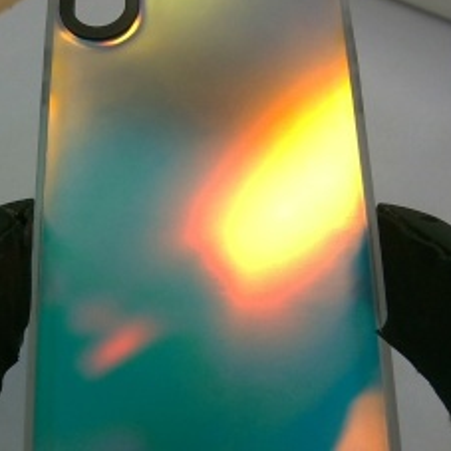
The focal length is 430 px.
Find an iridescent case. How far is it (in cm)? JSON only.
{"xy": [209, 221], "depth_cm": 8.1}
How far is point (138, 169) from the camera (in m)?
0.08
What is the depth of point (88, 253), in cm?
8.1
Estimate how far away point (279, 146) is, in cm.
8.4
